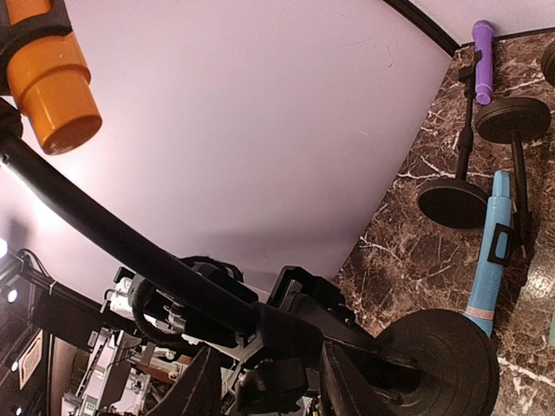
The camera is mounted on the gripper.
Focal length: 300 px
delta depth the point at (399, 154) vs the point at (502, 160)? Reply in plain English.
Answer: Measured from the camera, the point at (399, 154) sits behind the point at (502, 160) by 30.2cm.
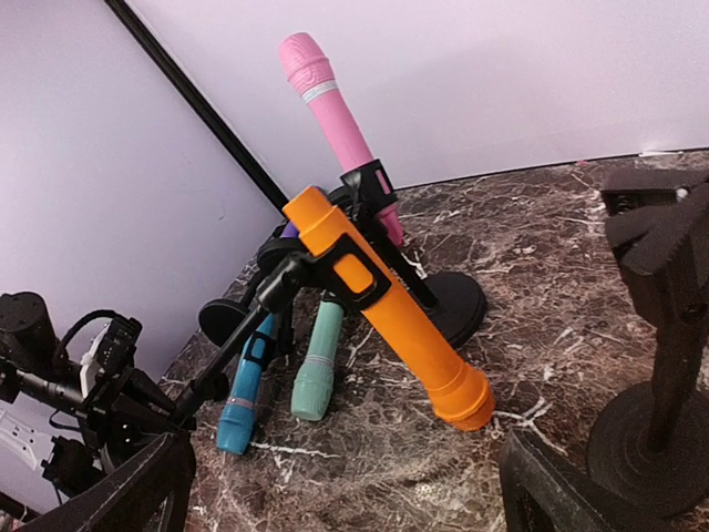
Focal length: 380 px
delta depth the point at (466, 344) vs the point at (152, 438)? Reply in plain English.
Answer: Measured from the camera, the point at (466, 344) sits behind the point at (152, 438) by 6.7cm.
